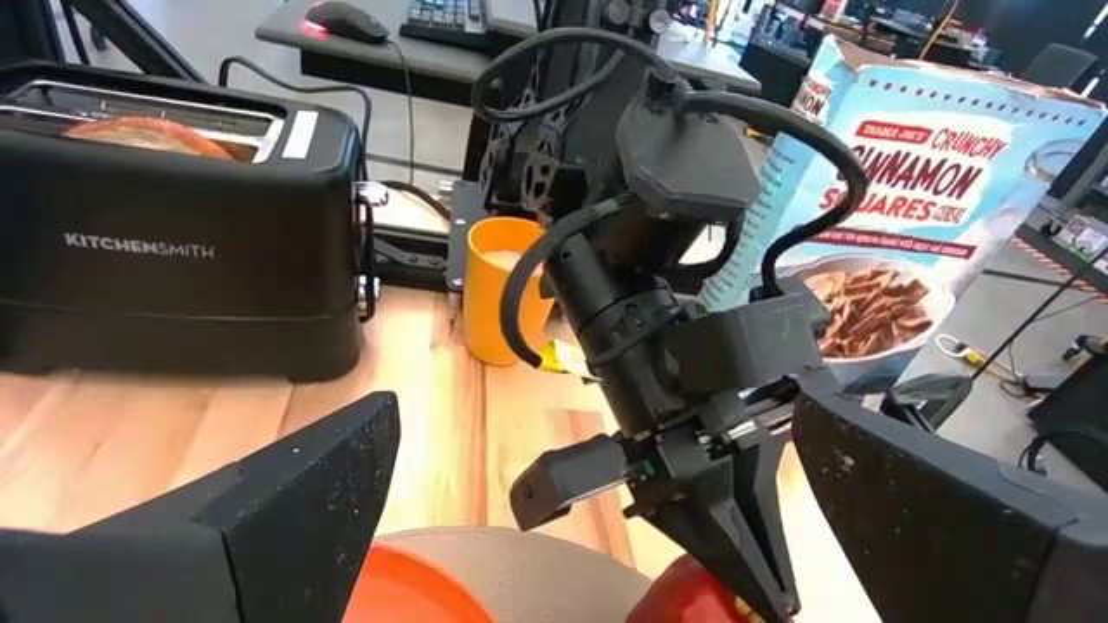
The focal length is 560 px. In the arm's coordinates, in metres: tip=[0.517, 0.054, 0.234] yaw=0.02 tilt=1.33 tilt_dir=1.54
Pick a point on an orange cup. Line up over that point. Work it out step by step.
Orange cup: pixel (485, 308)
Spot straight below the gripper: below the image
Offset right in the image: about -0.024 m
Offset up in the image: about 0.270 m
Image right, in the arm's axes = (cos(yaw), sin(yaw)) = (cos(0.02), sin(0.02)) = (1.000, 0.020)
Image up, in the arm's axes = (-sin(yaw), cos(yaw)) = (-0.020, 1.000)
Move = offset right * image right + offset up * image up = -0.024 * (1.000, 0.020) + 0.270 * (-0.020, 1.000) = (-0.029, 0.270) m
Target = tip + move = (0.517, 0.054) + (-0.029, 0.270) = (0.488, 0.324) m
Length of the move = sqrt((-0.029)^2 + 0.270^2) = 0.272 m
Lined up before moving (within 0.02 m)? 0.272 >= 0.02, so no
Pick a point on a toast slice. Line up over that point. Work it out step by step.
Toast slice: pixel (141, 128)
Spot straight below the gripper: below the image
Offset right in the image: about -0.231 m
Offset up in the image: about 0.232 m
Image right, in the arm's axes = (cos(yaw), sin(yaw)) = (cos(0.02), sin(0.02)) = (1.000, 0.020)
Image up, in the arm's axes = (-sin(yaw), cos(yaw)) = (-0.020, 1.000)
Move = offset right * image right + offset up * image up = -0.231 * (1.000, 0.020) + 0.232 * (-0.020, 1.000) = (-0.236, 0.227) m
Target = tip + move = (0.517, 0.054) + (-0.236, 0.227) = (0.281, 0.281) m
Length of the move = sqrt((-0.236)^2 + 0.227^2) = 0.327 m
Lined up before moving (within 0.02 m)? 0.327 >= 0.02, so no
